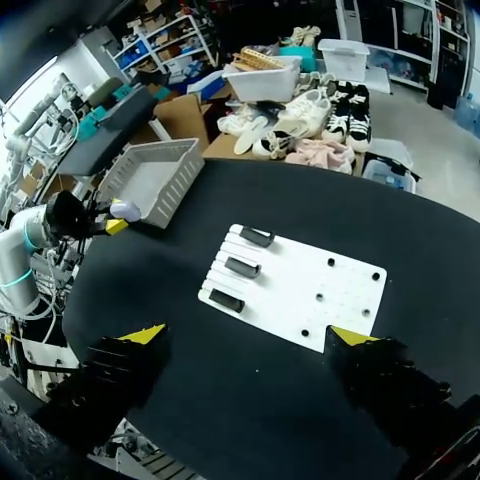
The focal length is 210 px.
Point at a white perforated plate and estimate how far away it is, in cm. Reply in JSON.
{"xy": [285, 305], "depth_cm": 32.6}
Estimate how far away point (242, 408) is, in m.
0.282
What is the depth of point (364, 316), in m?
0.281
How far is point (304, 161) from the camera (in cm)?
66.8
